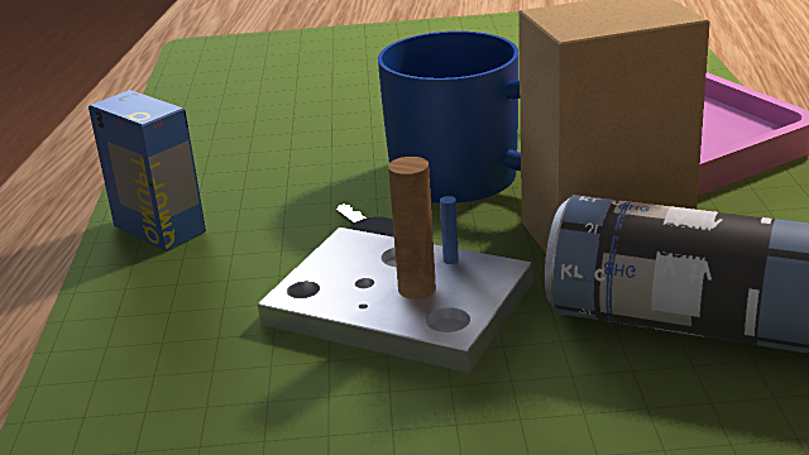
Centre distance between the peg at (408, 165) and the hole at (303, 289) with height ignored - 5.3 centimeters
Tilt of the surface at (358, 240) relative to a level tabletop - 0°
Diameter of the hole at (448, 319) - 1.9 centimeters
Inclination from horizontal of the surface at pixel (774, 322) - 84°
